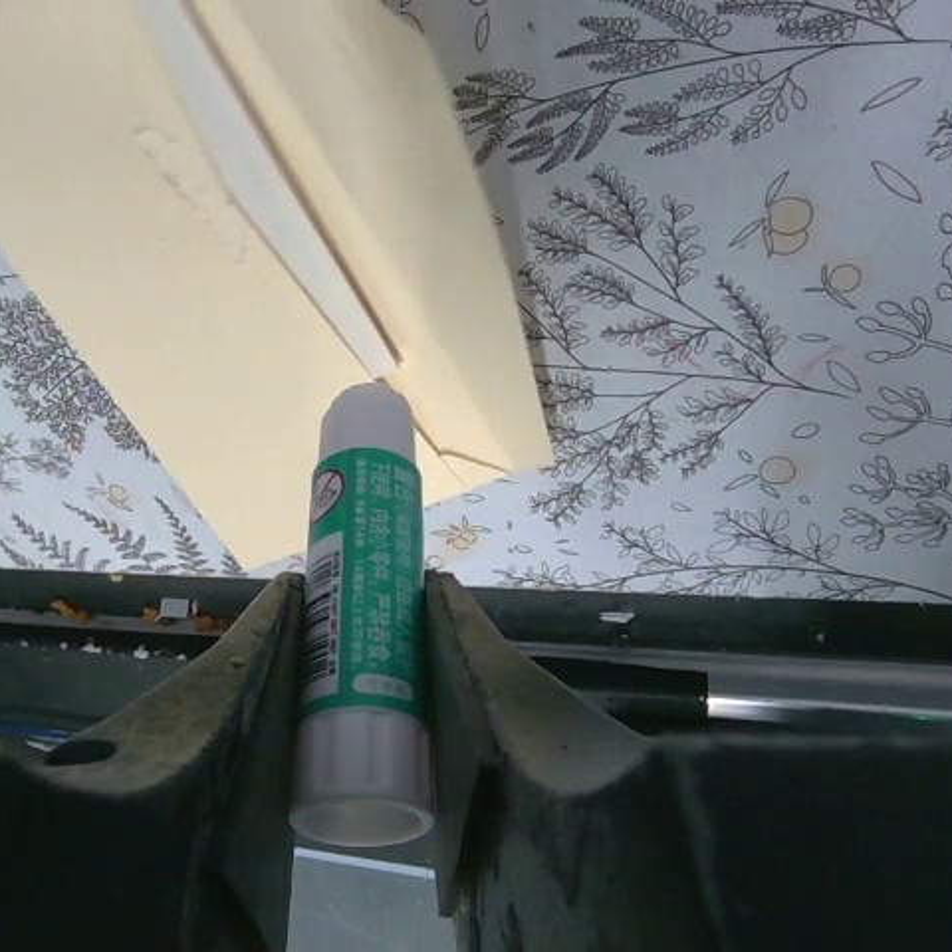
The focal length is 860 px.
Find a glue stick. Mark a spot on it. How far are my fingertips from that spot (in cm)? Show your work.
Where the fingertips would meet: pixel (364, 591), depth ≈ 14.9 cm
Glue stick: pixel (363, 742), depth ≈ 11.3 cm
Ahead = object depth - fingertip depth = 11.3 - 14.9 = -3.6 cm
Right of the fingertips ≈ 0.0 cm
Down from the fingertips ≈ 1.6 cm
Straight-line distance = √(ahead² + right² + down²) = √((-3.6)² + 0.0² + 1.6²) = 3.9 cm
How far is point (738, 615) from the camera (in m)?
0.27
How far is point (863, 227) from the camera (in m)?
0.19
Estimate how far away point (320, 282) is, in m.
0.24
